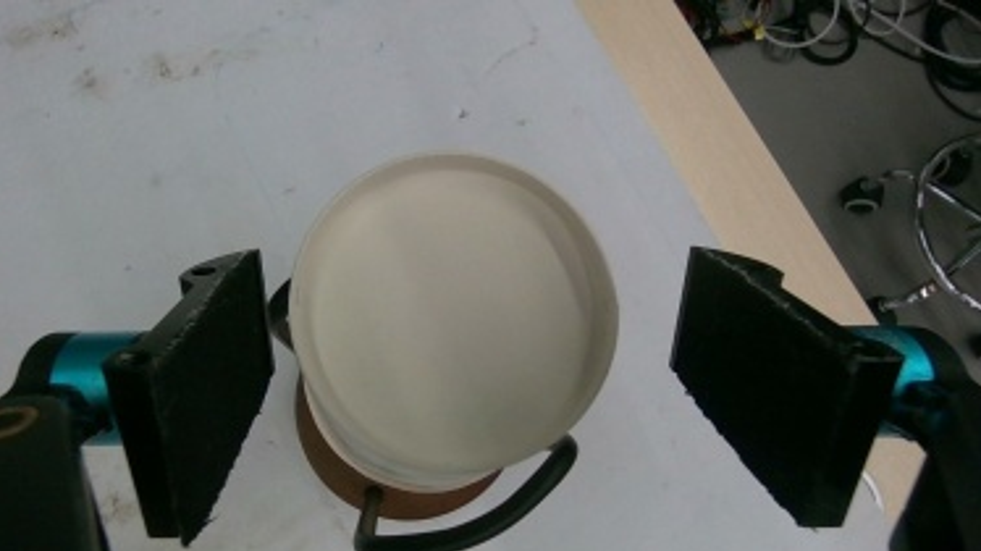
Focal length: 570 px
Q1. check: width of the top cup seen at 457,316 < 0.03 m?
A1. No

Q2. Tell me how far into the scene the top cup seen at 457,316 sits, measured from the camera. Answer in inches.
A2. 4.1 in or so.

